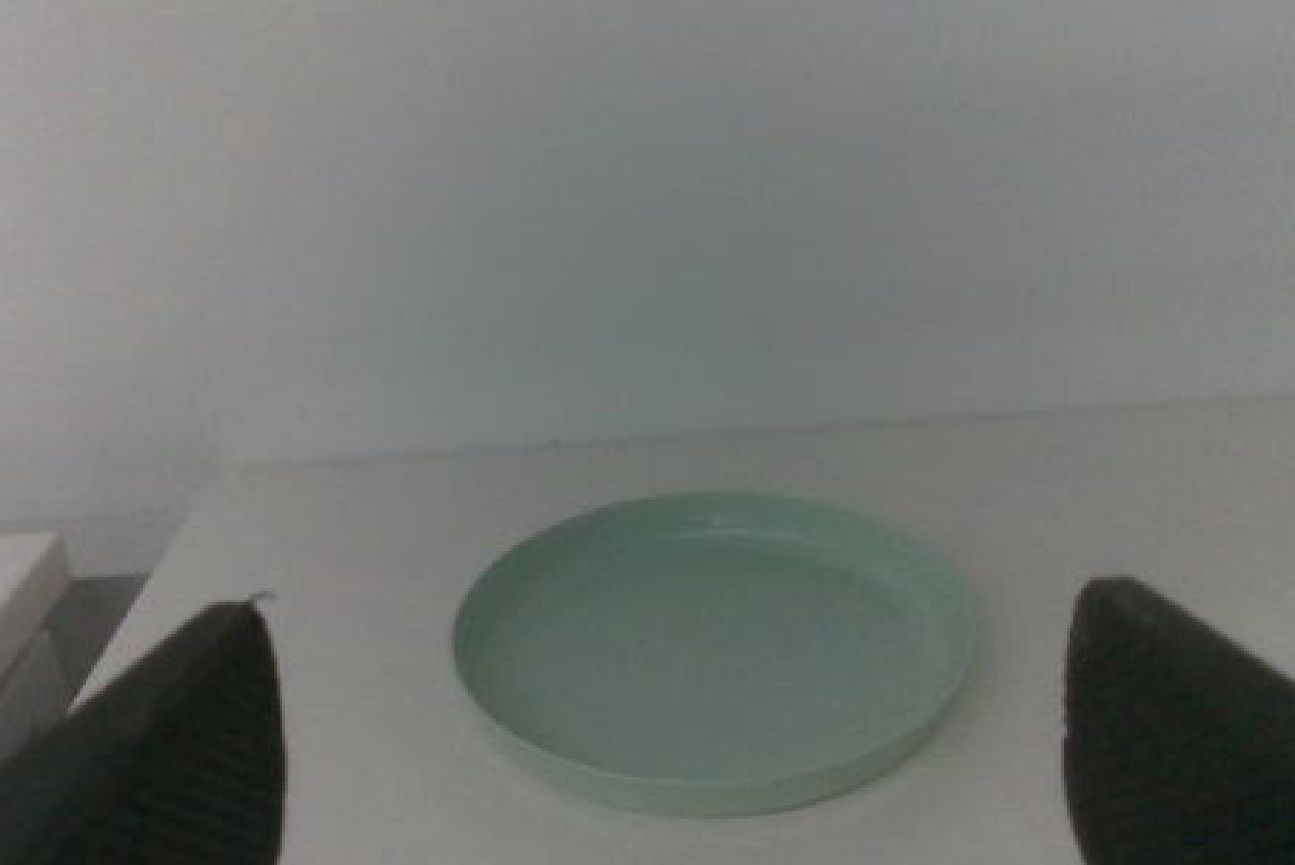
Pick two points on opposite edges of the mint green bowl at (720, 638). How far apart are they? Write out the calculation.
Real span ~ 18.0 cm
Edges: (454, 655), (968, 655)
Span in the image = 968 - 454 = 514 px
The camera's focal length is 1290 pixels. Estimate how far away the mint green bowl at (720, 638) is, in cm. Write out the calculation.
Depth = focal length * real span / span in the image = 1290 * 18.0 / 514 = 45.2 cm
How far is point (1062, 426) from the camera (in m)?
0.636
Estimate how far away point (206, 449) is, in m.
0.649
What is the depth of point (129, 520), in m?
0.664
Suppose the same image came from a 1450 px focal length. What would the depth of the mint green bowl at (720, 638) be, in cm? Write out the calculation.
Depth = focal length * real span / span in the image = 1450 * 18.0 / 514 = 50.8 cm
